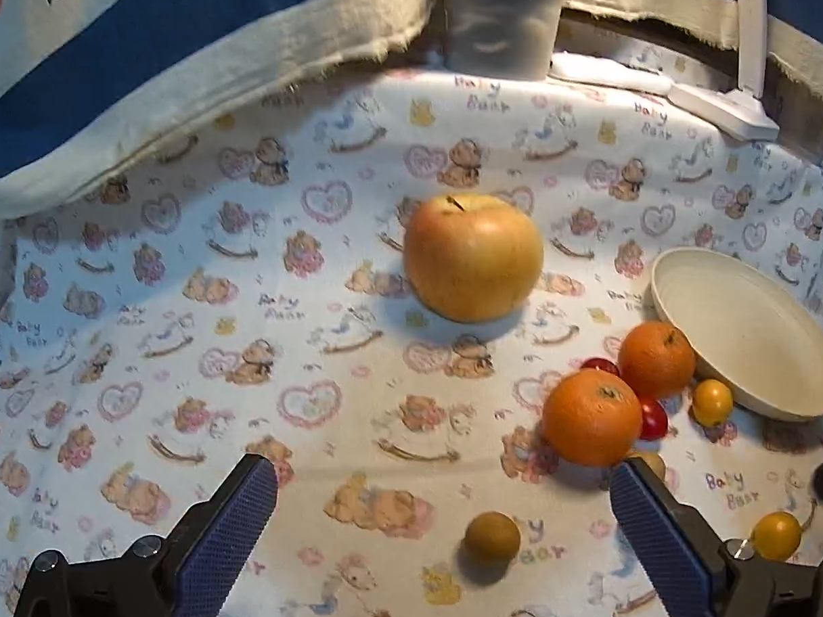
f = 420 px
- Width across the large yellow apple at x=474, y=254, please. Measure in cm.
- 8.5 centimeters
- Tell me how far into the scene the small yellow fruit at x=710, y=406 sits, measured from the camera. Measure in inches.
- 8.1 inches
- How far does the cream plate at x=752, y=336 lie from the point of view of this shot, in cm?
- 27.6 centimeters
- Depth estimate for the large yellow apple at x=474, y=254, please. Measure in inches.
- 8.8 inches
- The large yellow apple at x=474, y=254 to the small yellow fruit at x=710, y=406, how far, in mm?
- 167 millimeters
